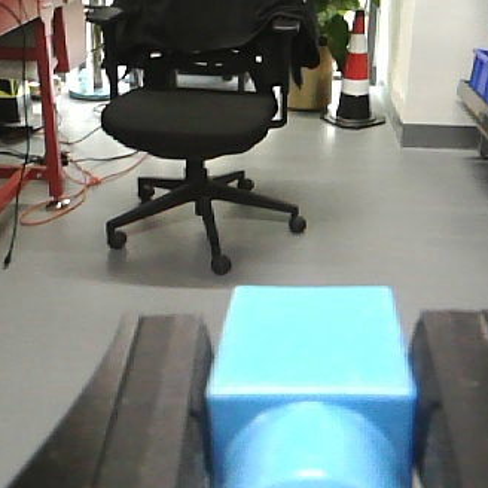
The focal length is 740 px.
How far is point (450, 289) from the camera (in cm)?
208.0
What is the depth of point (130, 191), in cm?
263.8
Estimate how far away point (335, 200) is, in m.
2.617
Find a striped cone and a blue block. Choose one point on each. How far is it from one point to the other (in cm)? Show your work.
Striped cone: at (353, 115), depth ≈ 334.9 cm
Blue block: at (310, 395), depth ≈ 9.0 cm
Gap in the image plane ≈ 34.1 cm
Depth gap = 334.9 − 9.0 = 325.9 cm
Total distance = √(gap in the image plane² + depth gap²) = √(34.1² + 325.9²) = 327.7 cm
